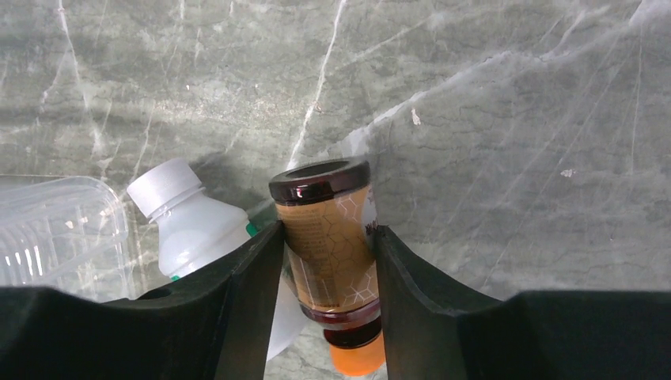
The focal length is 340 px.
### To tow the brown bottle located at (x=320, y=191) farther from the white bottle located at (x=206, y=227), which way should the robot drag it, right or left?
right

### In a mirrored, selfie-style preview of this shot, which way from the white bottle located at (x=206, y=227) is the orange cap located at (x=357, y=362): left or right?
left

